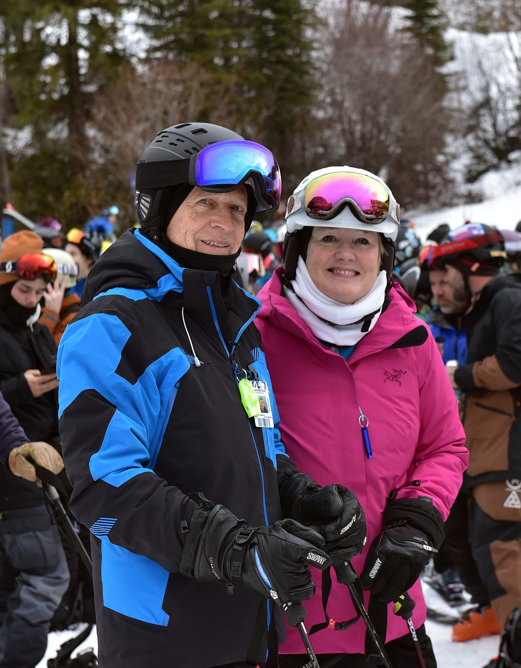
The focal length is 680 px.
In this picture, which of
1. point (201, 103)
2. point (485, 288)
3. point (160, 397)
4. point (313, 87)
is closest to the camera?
point (160, 397)

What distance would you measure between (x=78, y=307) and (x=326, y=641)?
3499 millimetres

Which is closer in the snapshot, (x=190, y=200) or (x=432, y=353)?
(x=190, y=200)

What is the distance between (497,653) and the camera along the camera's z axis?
424 centimetres

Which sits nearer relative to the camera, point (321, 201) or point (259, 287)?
point (321, 201)

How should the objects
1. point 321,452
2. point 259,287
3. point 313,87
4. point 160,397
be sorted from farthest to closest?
point 313,87 > point 259,287 > point 321,452 > point 160,397

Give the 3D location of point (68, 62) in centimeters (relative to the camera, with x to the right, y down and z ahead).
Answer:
(-665, -943, 2353)

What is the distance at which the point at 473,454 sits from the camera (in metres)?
3.96

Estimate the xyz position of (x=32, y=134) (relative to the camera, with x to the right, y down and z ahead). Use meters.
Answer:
(-8.30, -7.26, 24.66)

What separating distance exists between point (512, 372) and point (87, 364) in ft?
8.95

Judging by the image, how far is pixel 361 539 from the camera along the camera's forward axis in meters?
1.96

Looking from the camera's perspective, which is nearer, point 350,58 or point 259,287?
point 259,287

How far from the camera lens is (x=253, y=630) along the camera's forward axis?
1808 mm

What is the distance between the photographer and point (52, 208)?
76.6ft

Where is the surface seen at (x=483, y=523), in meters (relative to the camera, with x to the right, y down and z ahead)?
(1.29, 1.09, 3.93)

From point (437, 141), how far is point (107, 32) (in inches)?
548

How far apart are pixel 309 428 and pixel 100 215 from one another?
11787 mm

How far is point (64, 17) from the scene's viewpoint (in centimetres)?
2227

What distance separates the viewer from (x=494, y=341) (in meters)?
3.93

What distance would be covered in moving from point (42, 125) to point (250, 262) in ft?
68.8

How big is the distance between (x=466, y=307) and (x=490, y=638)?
2203 mm

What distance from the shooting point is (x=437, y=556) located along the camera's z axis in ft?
17.3

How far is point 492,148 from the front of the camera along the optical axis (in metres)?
29.5
